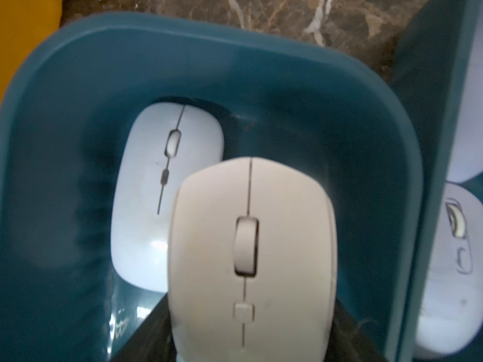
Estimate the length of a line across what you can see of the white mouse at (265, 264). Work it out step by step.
Real size ~ 5.4 cm
Opposite edges: (169, 264), (336, 264)
Apparent size = 336 - 169 = 167 px
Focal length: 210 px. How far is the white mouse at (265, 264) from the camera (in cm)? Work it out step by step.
Depth = focal length * real size / apparent size = 210 * 5.4 / 167 = 6.8 cm
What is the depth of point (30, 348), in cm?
9.6
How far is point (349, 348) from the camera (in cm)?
6.8
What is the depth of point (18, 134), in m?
0.08
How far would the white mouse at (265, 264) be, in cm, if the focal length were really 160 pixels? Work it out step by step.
Depth = focal length * real size / apparent size = 160 * 5.4 / 167 = 5.2 cm
